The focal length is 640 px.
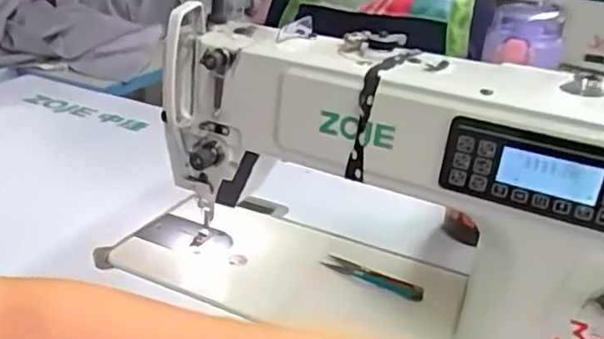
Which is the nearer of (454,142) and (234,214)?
(454,142)

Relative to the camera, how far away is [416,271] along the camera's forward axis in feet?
2.128

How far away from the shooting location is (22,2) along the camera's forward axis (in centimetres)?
117.9

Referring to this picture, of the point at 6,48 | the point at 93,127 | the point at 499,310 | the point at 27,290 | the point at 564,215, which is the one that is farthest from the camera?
the point at 6,48

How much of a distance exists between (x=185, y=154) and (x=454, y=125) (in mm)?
249

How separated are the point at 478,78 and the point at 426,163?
0.069m

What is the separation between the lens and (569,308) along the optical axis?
0.457 metres

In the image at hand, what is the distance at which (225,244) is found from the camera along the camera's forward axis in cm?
65.5

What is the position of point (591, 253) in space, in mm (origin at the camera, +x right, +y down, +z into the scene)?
(187, 55, 437)

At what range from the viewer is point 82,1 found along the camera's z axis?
1384 millimetres

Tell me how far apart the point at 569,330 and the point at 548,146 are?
132 millimetres

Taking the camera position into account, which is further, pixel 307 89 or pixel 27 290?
pixel 307 89

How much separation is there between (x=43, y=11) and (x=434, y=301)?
37.80 inches

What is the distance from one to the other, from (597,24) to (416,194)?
3.879ft

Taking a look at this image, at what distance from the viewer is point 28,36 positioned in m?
1.099

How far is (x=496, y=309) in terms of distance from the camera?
1.622 feet

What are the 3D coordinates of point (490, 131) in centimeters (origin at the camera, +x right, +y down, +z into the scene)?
(12.4, -2.5, 44.4)

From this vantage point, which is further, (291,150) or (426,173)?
(291,150)

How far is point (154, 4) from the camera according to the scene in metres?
1.420

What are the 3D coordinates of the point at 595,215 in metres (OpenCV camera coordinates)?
(0.185, 0.030, 0.429)

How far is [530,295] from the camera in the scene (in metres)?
0.473

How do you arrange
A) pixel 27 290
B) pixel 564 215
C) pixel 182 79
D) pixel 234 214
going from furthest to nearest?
pixel 234 214
pixel 182 79
pixel 564 215
pixel 27 290

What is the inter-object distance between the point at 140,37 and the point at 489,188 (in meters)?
0.909
